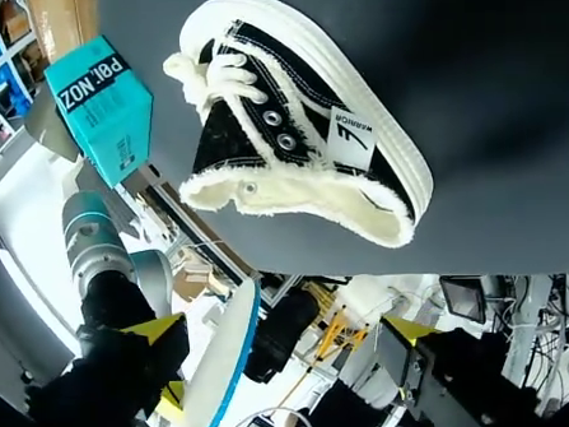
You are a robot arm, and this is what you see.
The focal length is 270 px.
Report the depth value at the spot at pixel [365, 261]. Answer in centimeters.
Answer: around 35 centimeters
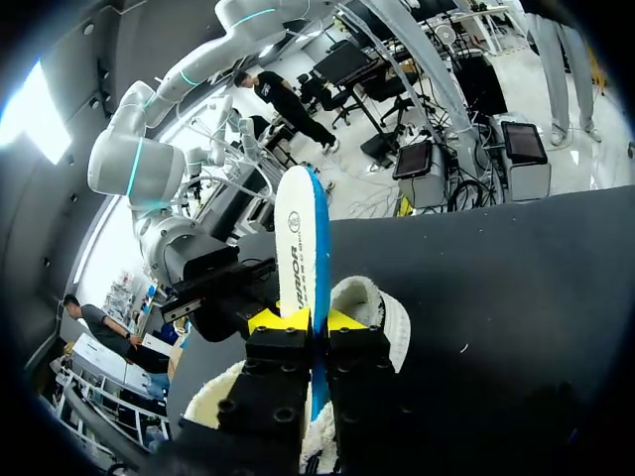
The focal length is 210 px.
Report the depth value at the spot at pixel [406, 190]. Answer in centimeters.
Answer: around 94 centimeters
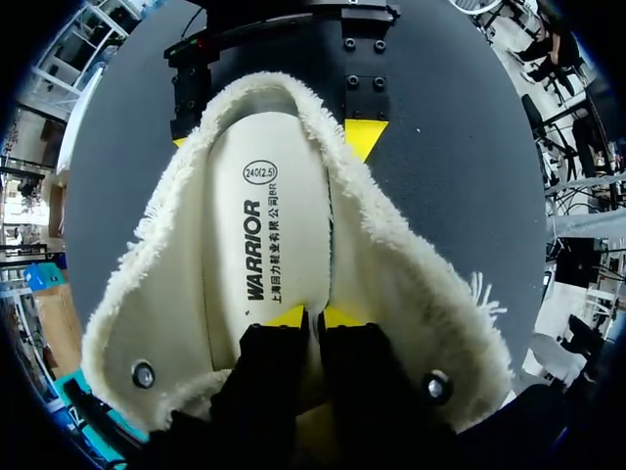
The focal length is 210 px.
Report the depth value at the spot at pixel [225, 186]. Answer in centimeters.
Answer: around 9 centimeters
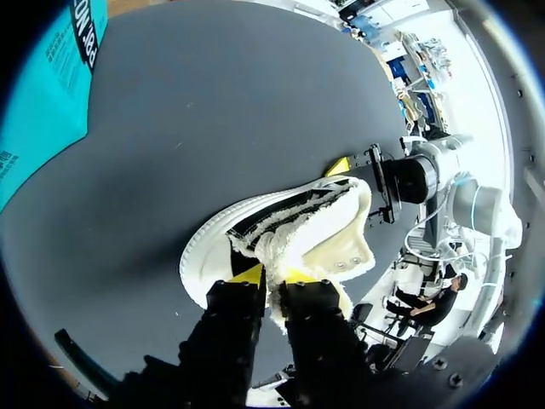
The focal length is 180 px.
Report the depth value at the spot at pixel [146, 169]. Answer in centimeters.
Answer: around 14 centimeters
